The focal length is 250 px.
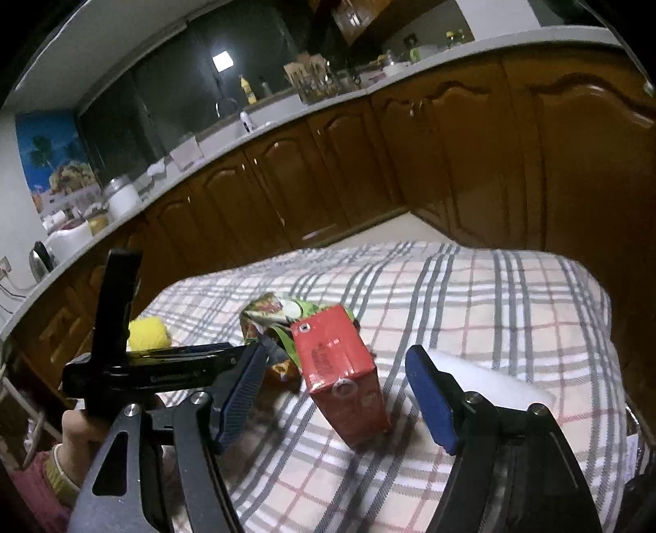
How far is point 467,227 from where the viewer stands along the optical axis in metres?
0.878

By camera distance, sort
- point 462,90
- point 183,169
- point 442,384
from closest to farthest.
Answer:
1. point 442,384
2. point 462,90
3. point 183,169

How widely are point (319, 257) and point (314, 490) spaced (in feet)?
1.343

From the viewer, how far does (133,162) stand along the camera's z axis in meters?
1.423

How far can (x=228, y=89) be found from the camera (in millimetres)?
1335

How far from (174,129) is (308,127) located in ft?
4.002

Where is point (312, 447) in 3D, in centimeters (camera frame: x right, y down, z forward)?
(-1.5, 12.0, 15.5)

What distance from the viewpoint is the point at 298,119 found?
1076 millimetres

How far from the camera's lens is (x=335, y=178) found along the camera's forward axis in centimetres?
126.8

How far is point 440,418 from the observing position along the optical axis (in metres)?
0.073

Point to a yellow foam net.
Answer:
(150, 332)

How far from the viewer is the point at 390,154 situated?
4.027 feet

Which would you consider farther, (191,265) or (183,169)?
(183,169)

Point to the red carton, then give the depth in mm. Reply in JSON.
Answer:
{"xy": [343, 374], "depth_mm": 100}

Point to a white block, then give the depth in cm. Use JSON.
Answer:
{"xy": [484, 380], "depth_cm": 10.0}

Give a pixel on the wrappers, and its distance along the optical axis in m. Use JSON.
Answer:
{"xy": [278, 310], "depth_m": 0.255}

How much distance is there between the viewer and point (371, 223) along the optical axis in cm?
143.1

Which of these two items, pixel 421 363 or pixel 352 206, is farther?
pixel 352 206

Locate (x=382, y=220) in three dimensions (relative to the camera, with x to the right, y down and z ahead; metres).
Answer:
(0.287, -0.359, 1.433)

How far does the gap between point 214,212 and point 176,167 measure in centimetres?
73.4

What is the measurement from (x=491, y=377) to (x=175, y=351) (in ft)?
0.642
